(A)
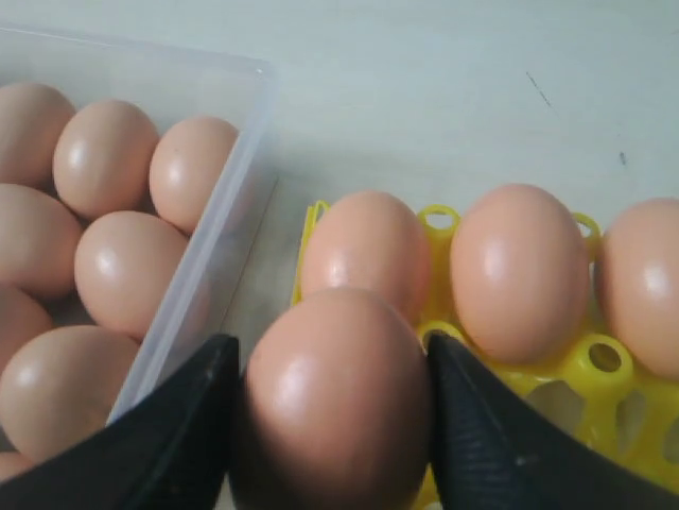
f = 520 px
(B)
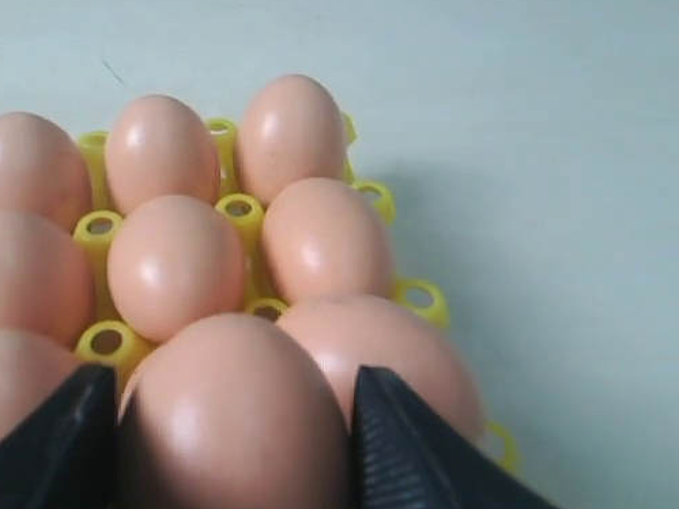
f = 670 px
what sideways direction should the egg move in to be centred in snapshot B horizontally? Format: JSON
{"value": "right"}
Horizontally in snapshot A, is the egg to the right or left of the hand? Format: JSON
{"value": "right"}
